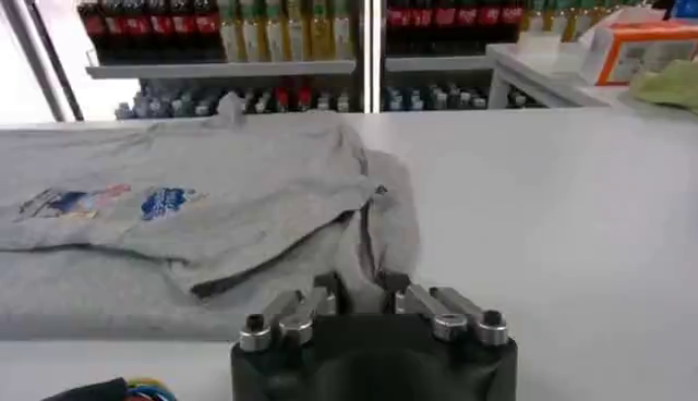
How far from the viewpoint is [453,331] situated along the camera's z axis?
0.440ft

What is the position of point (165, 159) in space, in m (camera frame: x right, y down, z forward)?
(-0.210, -0.053, 0.402)

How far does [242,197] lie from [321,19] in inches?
39.52

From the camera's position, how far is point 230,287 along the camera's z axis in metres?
0.23

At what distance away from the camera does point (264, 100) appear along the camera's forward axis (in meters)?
1.30

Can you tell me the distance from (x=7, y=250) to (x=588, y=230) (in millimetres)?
446

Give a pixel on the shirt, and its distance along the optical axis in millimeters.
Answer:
(184, 201), 325 millimeters

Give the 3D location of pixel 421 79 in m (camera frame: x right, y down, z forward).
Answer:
(0.262, -0.491, 1.377)

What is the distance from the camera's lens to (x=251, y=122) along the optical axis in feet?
1.64

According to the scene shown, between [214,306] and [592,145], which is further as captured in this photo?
[592,145]

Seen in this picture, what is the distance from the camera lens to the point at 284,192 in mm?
321

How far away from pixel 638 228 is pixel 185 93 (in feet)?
4.77

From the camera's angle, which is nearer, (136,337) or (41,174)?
(136,337)

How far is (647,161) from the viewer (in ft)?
1.27

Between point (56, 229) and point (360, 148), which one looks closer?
point (56, 229)

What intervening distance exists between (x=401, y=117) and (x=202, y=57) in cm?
97.1

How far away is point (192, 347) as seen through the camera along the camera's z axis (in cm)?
20.3

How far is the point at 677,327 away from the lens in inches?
8.13
